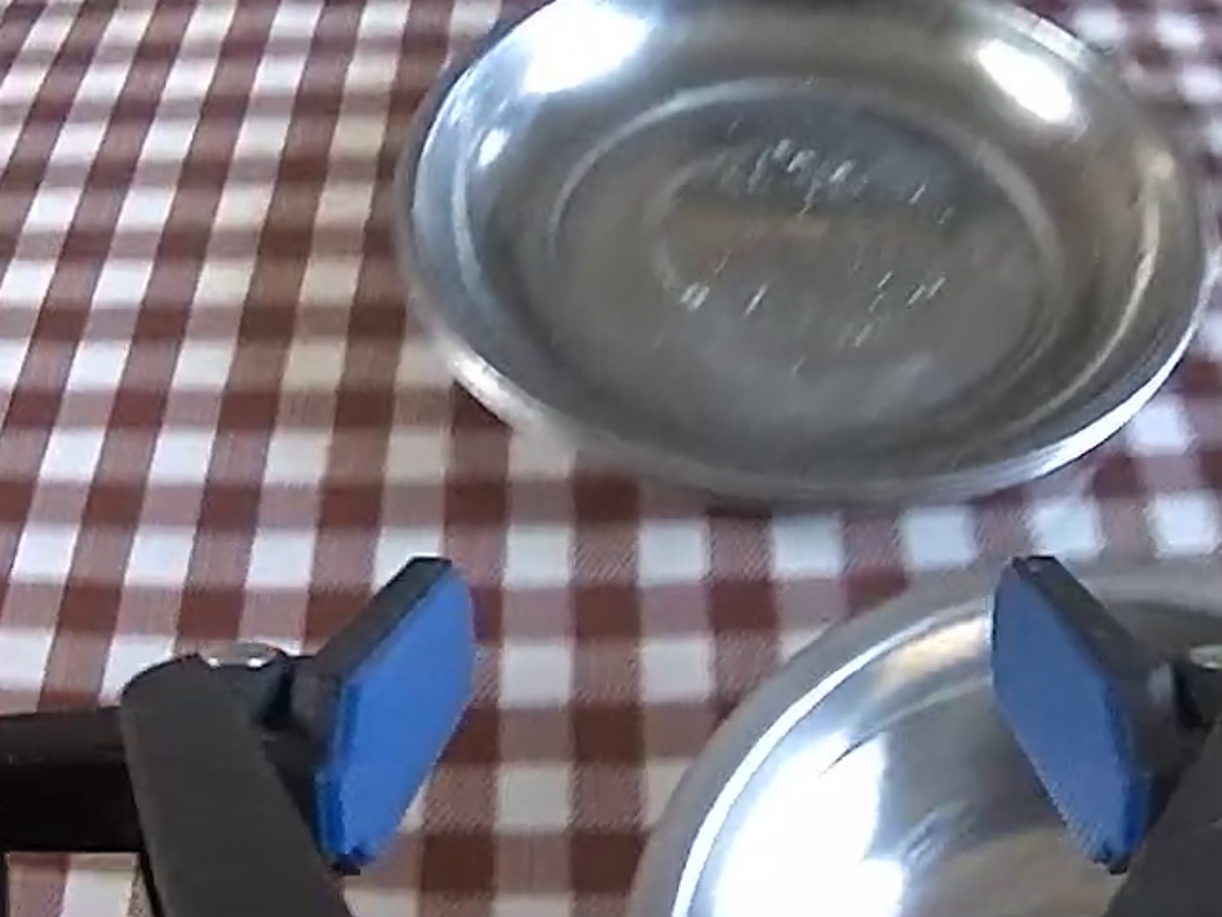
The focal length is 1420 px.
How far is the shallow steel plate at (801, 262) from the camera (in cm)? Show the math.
True size ~ 21.0 cm
Opposite edges: (399, 230), (1211, 230)
Apparent size = 1211 - 399 = 812 px
Depth = focal length * true size / apparent size = 1420 * 21.0 / 812 = 36.7 cm
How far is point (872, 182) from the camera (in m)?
0.408
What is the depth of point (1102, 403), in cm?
31.6
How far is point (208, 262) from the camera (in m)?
0.384
